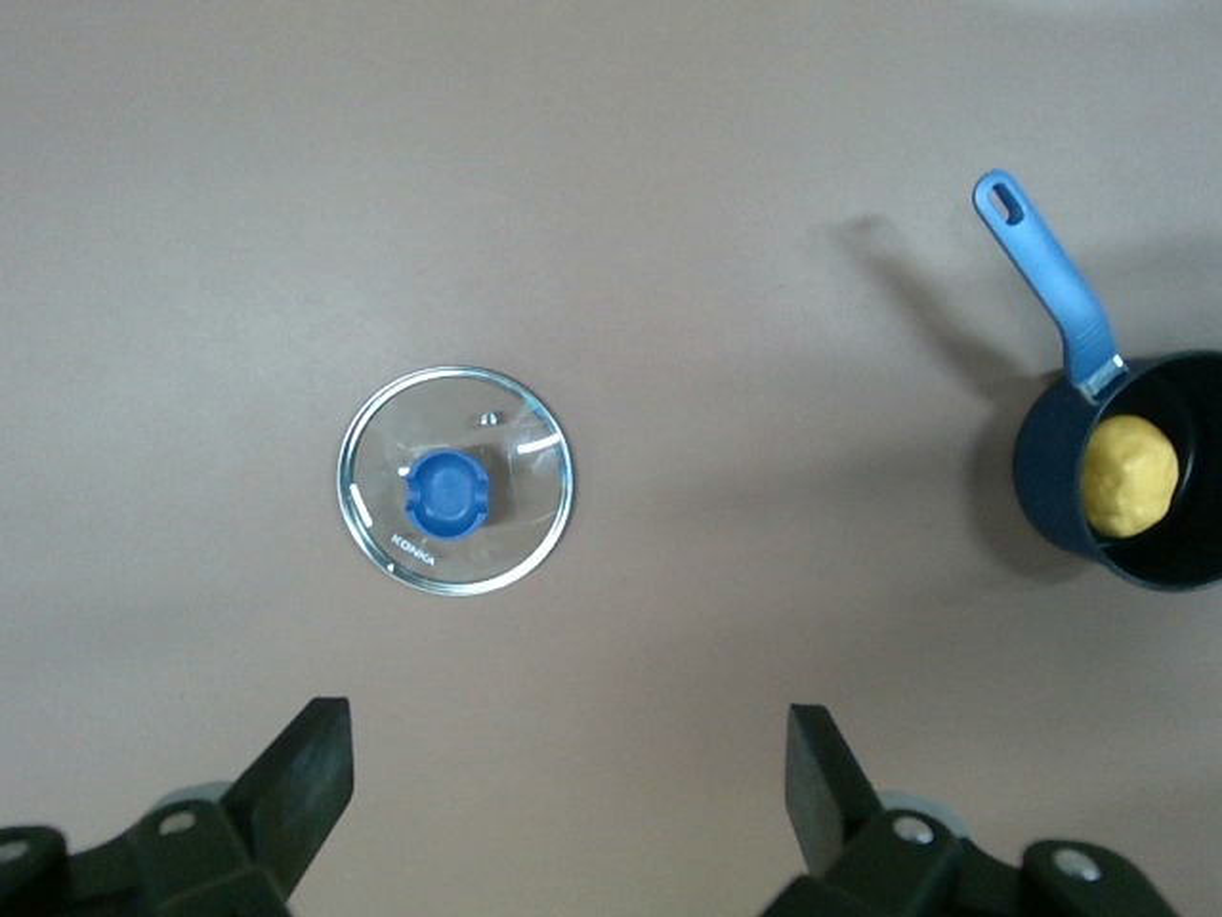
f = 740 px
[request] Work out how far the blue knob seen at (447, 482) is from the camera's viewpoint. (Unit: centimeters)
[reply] It's about 49.9 cm away.
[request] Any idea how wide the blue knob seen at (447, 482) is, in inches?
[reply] The blue knob seen at (447, 482): about 2.1 in.
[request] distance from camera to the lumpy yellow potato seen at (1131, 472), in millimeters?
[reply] Looks like 529 mm.
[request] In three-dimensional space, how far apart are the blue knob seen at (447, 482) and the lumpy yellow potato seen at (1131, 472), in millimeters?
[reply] Close to 486 mm.
